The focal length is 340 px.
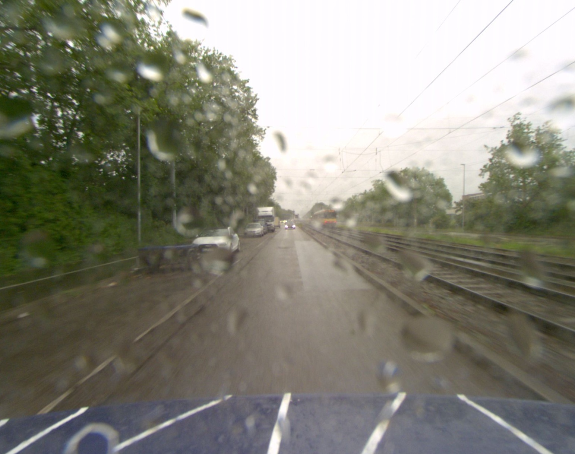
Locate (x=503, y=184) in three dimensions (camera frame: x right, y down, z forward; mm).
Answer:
(23827, -4753, 37475)

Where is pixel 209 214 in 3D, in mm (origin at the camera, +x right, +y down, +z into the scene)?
(-8256, -1289, 35994)

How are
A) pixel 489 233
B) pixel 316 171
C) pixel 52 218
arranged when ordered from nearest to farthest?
pixel 52 218 → pixel 316 171 → pixel 489 233

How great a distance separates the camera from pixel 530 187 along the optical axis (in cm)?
3483

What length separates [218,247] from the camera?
1472cm

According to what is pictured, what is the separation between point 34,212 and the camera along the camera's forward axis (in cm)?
1106

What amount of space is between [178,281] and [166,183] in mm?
21901

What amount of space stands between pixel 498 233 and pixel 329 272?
4039 cm

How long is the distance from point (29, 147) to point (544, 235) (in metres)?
43.8

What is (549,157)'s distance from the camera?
33.2 metres

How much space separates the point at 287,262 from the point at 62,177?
493 inches

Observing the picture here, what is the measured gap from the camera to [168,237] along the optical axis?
23080mm

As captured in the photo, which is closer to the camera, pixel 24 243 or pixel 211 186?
pixel 24 243

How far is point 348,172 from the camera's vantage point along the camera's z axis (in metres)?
28.9

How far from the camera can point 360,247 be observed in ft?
66.4

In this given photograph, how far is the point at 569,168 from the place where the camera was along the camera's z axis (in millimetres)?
37130

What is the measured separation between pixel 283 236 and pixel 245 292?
25614 millimetres

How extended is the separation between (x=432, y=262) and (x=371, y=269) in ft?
11.0

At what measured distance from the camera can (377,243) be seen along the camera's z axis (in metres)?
22.2

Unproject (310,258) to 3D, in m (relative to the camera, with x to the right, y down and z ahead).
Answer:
(1.01, 1.38, 14.73)

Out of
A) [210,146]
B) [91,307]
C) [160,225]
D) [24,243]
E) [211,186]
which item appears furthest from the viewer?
[211,186]

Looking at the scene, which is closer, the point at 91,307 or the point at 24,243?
the point at 91,307

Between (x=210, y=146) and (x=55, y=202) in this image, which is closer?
(x=55, y=202)
